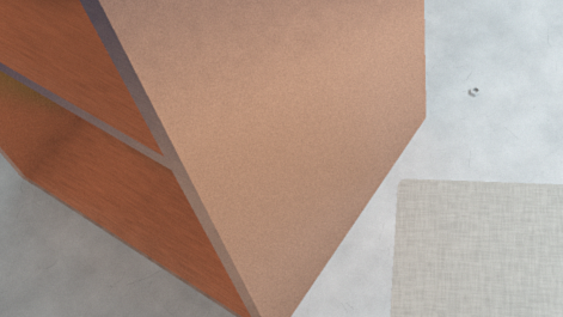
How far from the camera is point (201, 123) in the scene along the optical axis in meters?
0.49

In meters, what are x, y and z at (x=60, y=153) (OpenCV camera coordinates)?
(-0.243, -0.006, 0.910)

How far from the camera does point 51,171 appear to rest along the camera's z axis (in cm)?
89.9

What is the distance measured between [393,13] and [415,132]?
226 millimetres

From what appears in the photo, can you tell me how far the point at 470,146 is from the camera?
0.85 m

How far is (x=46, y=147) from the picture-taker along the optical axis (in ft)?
2.97

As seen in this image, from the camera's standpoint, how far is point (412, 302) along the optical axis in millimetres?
780

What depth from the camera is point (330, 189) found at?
729 mm

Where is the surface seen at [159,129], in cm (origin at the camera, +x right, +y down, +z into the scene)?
(-6.9, -1.6, 46.8)

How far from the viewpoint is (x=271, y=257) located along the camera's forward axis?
2.242ft

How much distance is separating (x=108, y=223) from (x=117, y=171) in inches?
2.38

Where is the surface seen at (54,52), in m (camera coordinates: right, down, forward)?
(-0.157, -0.074, 0.566)

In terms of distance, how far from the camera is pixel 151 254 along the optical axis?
0.83 m

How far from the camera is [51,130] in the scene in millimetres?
902
